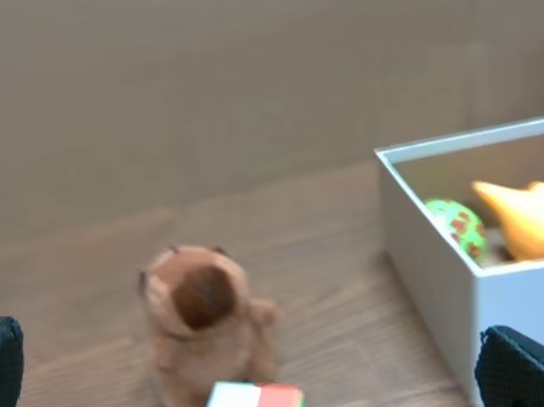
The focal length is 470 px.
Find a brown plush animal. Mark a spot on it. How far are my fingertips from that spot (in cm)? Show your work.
Where the fingertips would meet: at (249, 342), depth ≈ 9.5 cm
Brown plush animal: at (212, 321), depth ≈ 29.0 cm
Forward = object depth − fingertip depth = 29.0 − 9.5 = 19.5 cm
Right of the fingertips ≈ -2.5 cm
Down from the fingertips ≈ 5.6 cm
Total distance = √(forward² + right² + down²) = √(19.5² + (-2.5)² + 5.6²) = 20.4 cm
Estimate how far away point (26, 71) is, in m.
0.54
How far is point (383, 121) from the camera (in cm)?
63.4
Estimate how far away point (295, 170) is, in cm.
64.3
